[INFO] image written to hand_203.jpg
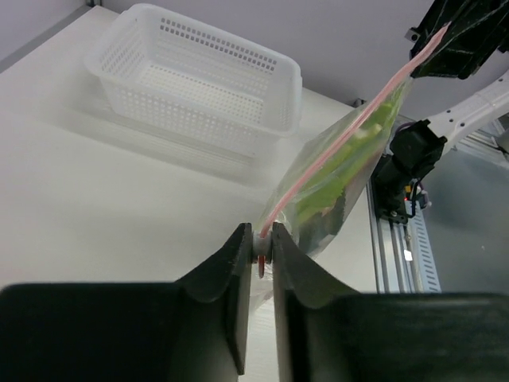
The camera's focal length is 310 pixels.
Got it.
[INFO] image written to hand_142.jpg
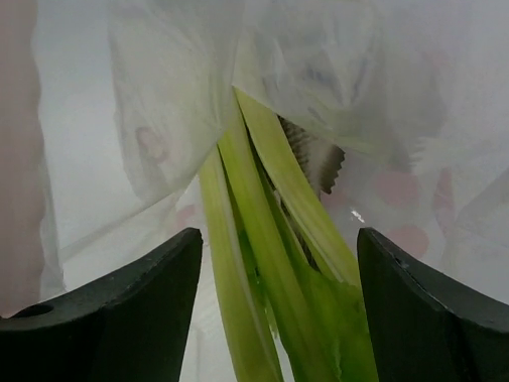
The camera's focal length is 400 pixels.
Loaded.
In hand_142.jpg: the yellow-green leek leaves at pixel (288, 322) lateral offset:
4 mm to the right
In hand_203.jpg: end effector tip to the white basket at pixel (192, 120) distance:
398 mm
